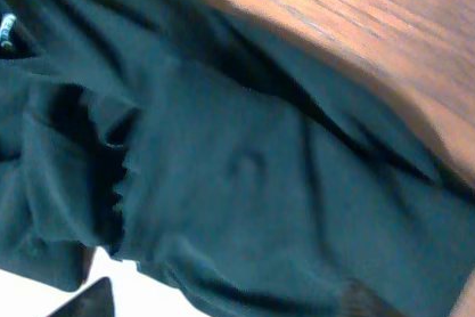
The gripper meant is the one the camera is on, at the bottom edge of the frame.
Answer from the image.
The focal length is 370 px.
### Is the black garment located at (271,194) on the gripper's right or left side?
right

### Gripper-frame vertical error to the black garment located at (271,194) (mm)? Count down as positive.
33

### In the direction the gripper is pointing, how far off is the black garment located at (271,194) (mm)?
124

